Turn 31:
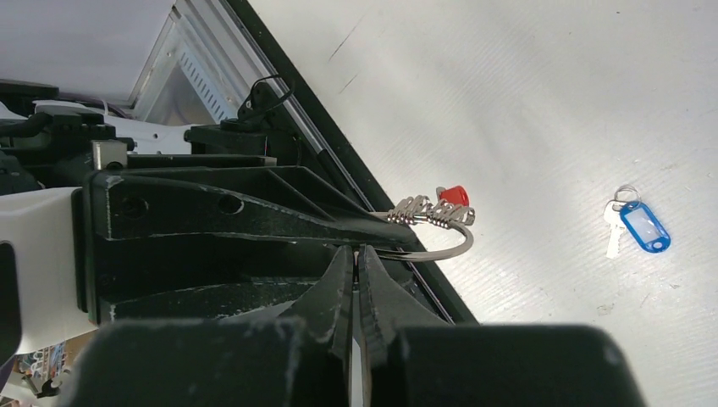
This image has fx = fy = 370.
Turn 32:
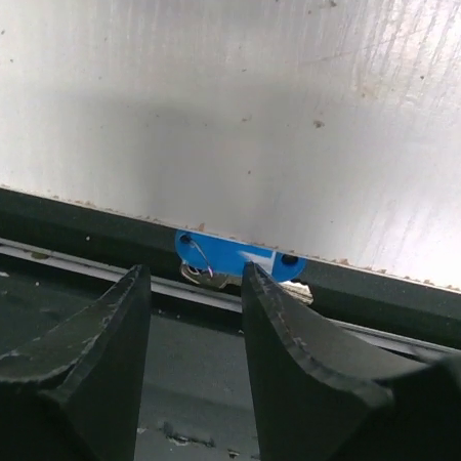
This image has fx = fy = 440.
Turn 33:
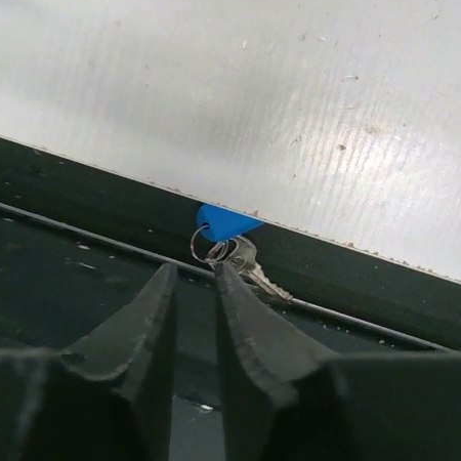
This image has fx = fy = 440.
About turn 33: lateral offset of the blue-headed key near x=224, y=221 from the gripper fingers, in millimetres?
right: 13 millimetres
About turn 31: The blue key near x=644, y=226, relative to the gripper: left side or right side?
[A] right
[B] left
[A] right
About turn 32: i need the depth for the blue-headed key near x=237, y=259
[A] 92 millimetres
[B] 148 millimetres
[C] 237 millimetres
[B] 148 millimetres
